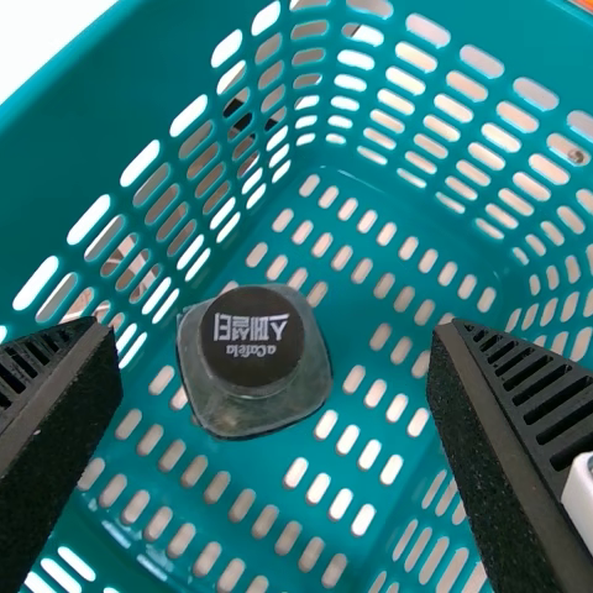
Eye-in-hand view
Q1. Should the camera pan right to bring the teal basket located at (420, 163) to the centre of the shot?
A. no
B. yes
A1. B

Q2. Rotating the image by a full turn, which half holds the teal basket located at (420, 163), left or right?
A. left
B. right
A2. B

